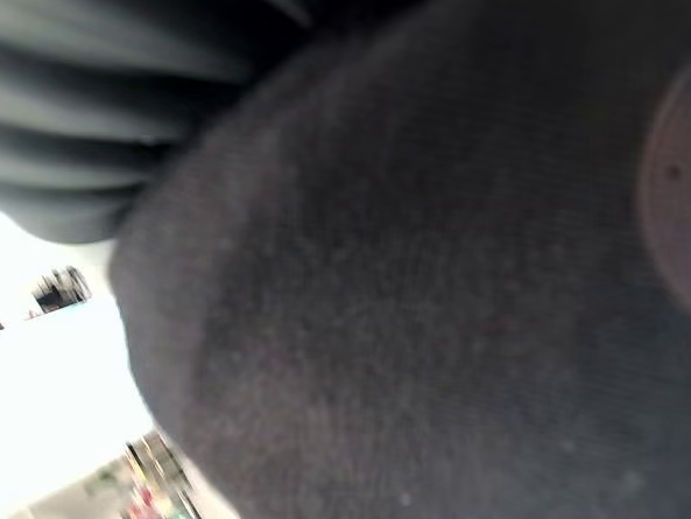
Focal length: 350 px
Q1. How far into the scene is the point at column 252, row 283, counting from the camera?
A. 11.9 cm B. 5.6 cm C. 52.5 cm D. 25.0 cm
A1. B. 5.6 cm

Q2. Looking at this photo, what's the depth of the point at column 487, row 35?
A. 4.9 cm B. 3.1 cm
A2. A. 4.9 cm

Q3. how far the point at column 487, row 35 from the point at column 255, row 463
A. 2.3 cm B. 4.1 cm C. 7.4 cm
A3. C. 7.4 cm

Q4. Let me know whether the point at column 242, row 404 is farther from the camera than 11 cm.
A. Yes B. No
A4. B. No

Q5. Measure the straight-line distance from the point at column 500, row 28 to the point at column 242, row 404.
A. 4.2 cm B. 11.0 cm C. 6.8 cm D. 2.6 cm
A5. C. 6.8 cm

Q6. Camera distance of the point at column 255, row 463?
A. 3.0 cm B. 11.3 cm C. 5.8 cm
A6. C. 5.8 cm

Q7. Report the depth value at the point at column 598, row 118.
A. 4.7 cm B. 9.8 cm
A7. A. 4.7 cm

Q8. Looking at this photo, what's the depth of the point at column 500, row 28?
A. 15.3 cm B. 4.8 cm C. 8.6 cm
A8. B. 4.8 cm

